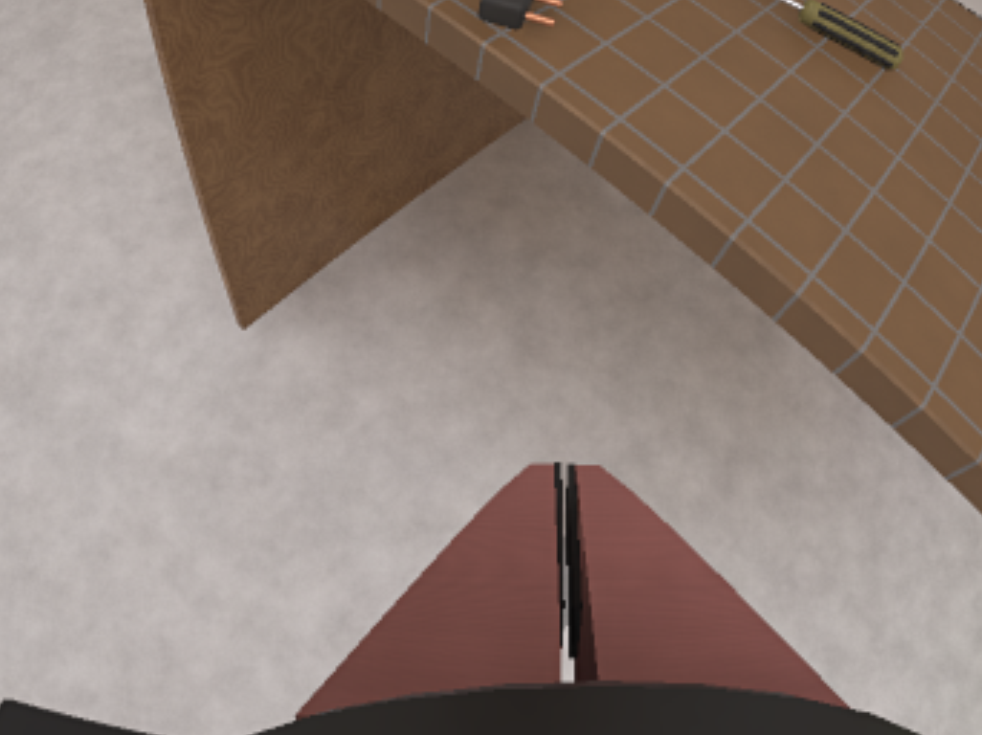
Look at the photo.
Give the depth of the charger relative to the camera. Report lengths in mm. 383 millimeters
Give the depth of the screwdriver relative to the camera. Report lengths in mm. 434 millimeters
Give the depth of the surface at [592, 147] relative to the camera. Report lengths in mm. 385 millimeters
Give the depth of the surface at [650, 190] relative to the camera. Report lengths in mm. 375 millimeters
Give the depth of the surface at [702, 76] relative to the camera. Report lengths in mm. 406 millimeters
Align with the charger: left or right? Left
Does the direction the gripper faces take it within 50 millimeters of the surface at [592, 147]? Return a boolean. True
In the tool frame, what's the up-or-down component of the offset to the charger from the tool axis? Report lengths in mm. Up 59 millimeters
